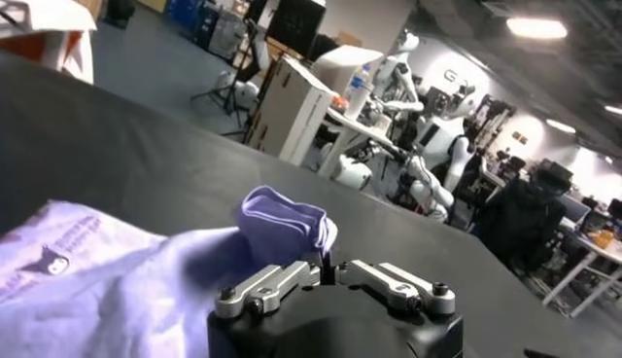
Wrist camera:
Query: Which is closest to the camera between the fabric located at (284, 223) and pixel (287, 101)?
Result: The fabric located at (284, 223) is nearer.
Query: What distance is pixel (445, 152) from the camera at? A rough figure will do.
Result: That's 201 centimeters.
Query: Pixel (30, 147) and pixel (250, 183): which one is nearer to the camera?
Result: Pretty sure it's pixel (30, 147).
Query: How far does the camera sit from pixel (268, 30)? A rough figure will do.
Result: That's 213 centimeters.
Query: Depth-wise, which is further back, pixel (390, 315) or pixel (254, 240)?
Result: Pixel (254, 240), I'd say.
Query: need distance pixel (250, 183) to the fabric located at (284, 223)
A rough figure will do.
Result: Roughly 25 centimeters in a straight line.
